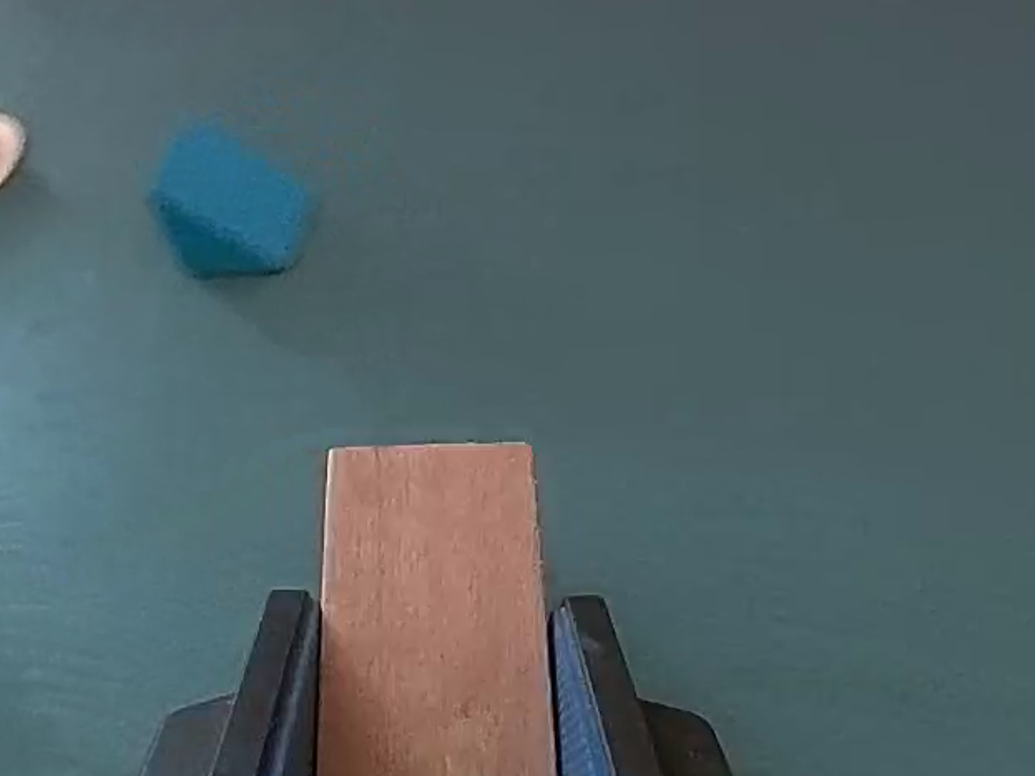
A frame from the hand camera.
In a depth map coloured red for near and blue for far, would the flat rectangular wooden block at (439, 677) be redder than the blue wedge block at (231, 203)?
a: no b: yes
b
Suppose the blue wedge block at (231, 203) got nudged directly toward the flat rectangular wooden block at (439, 677). Would it move to the right or left in the image?
a: right b: left
a
A caption banner slides in from one edge of the photo. From which edge, bottom or top, must it come to cover the flat rectangular wooden block at (439, 677) before the blue wedge block at (231, 203)?
a: top b: bottom
b
A person stands opposite the camera, facing it. Is 'reach left from the blue wedge block at (231, 203)' the right advice for getting the flat rectangular wooden block at (439, 677)?
a: no b: yes
b
